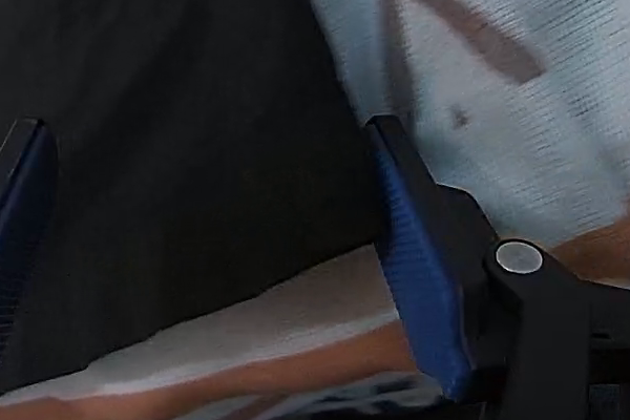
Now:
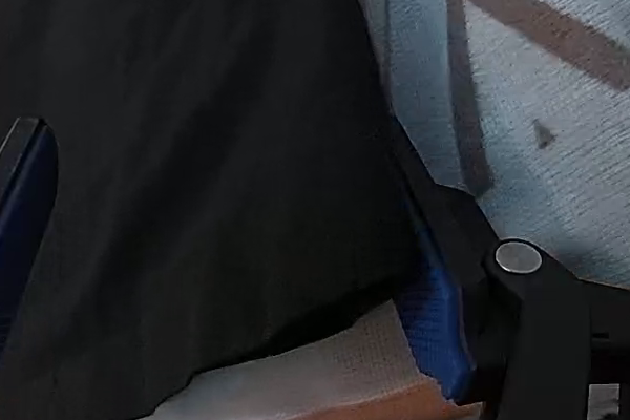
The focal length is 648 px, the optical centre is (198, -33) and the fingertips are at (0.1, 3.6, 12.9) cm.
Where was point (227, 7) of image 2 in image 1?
out of view
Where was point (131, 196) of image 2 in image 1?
[65, 151]
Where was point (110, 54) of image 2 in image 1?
[46, 17]
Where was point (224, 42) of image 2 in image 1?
[161, 11]
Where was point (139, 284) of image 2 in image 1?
[71, 233]
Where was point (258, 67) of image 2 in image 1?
[194, 36]
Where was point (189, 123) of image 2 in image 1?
[125, 84]
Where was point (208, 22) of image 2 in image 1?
out of view
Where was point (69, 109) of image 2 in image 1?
[1, 75]
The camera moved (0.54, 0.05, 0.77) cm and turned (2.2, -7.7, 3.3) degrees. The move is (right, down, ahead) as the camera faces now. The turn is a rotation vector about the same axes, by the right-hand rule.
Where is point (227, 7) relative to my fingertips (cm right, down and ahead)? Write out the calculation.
Same point in image 1: out of view, so can't triangulate
Depth: about 13.4 cm
Right of the camera = (x - centre x) * depth / focal length = (227 - 198) * 13.4 / 648 = 0.6 cm
Down from the camera = (y - centre y) * depth / focal length = (7 - (-33)) * 13.4 / 648 = 0.8 cm
Offset = (right, down, depth) - fingertips = (0.6, 0.8, 13.4) - (0.1, 3.6, 12.9) = (0.5, -2.8, 0.5) cm
Between the fingers? no
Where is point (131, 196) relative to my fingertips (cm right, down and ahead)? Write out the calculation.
Same point in image 1: (65, 151)
Lens distortion: too large to triangulate
Depth: about 13.8 cm
Right of the camera: about -1.5 cm
Down from the camera: about 5.1 cm
Offset = (right, down, depth) - fingertips = (-1.5, 5.1, 13.8) - (0.1, 3.6, 12.9) = (-1.6, 1.5, 0.9) cm
Between the fingers? maybe
